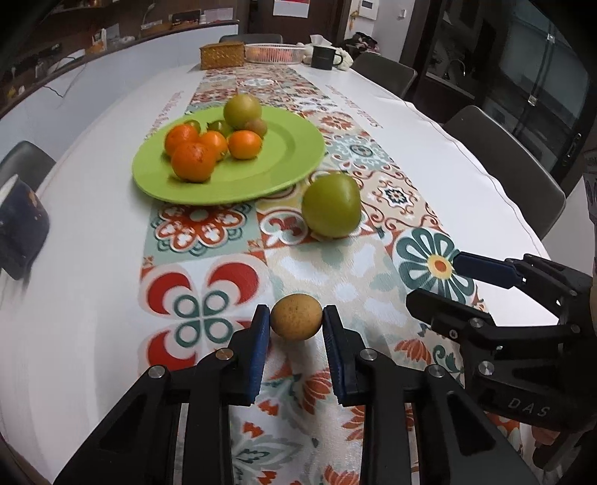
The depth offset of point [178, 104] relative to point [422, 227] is 13.6 cm.
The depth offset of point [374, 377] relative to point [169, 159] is -14.9 cm.
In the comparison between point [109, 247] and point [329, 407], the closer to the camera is point [329, 407].
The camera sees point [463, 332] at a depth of 8.2 cm.
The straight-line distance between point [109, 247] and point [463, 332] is 25.7 cm.
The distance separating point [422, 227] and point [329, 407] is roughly 18.3 cm.
